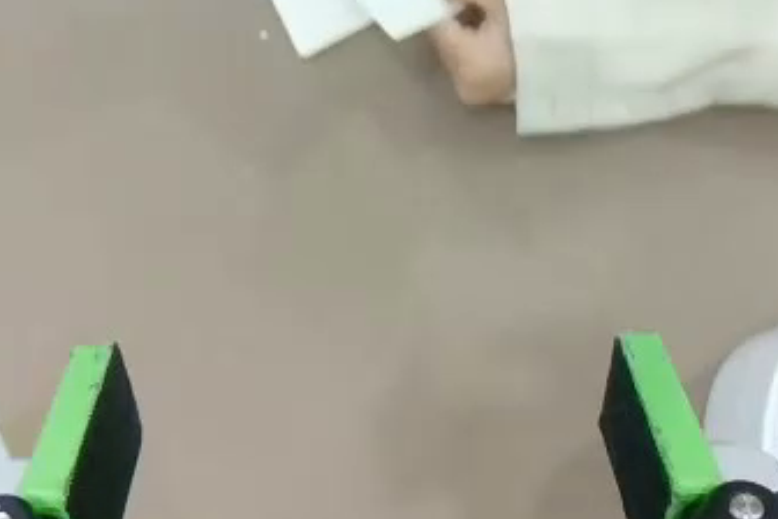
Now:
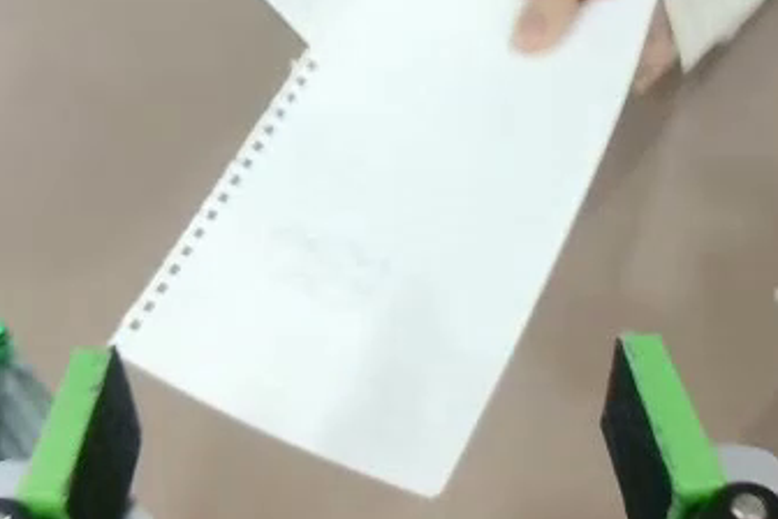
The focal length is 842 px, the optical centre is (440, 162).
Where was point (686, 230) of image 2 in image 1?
[558, 280]
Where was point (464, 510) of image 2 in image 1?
[293, 468]
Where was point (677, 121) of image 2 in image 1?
[577, 189]
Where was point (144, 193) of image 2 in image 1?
[84, 100]
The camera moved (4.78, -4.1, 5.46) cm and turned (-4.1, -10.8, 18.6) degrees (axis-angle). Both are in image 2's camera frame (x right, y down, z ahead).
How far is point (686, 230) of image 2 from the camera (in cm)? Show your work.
Same point in image 1: (558, 280)
Lens distortion: small
Corrected for the turn = (558, 280) rotated by (4.1, 10.8, -18.6) degrees = (746, 152)
Shift in y = 152 − 230 = -78 px
Pixels from centre = 152 − 162 = -10 px
Depth = (focal length × move down − pixels from centre × move ahead) ÷ shift = (842 × (-4.1) − (-10) × 5.46) ÷ (-78) = (-3452.2 − (-54.6)) ÷ (-78) = -3397.6 ÷ (-78) = 43.6 cm
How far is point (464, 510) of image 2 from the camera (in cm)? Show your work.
Same point in image 1: (293, 468)
Lens distortion: too large to triangulate
Depth ≈ 45.0 cm
